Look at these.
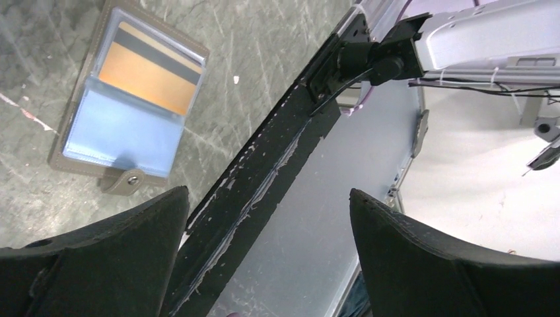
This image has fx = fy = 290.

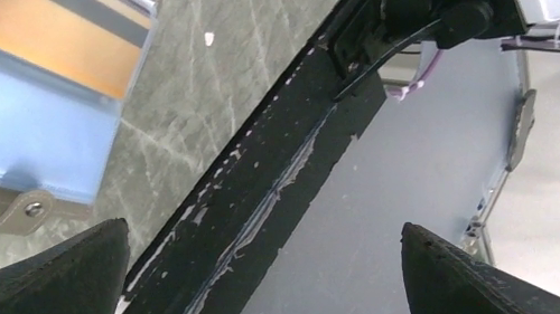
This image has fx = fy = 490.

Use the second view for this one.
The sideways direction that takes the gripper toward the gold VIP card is left.
